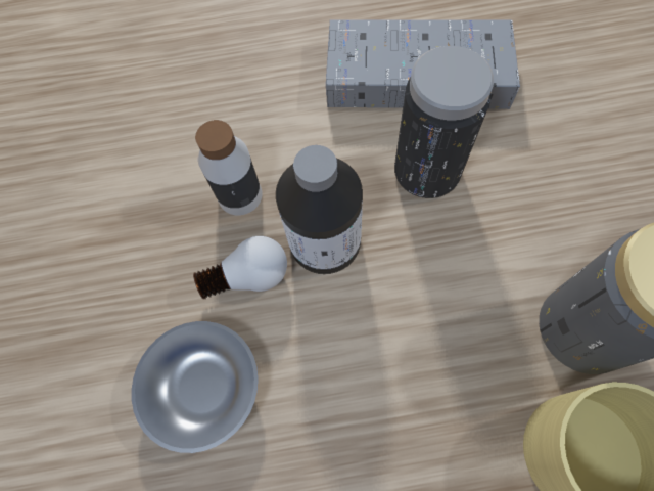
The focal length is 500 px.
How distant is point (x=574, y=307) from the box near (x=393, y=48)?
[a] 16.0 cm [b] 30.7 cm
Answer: [b] 30.7 cm
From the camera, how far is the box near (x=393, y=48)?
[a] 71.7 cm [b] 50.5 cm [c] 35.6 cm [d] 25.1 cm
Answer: [b] 50.5 cm
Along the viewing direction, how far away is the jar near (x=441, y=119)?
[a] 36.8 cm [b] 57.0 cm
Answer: [a] 36.8 cm
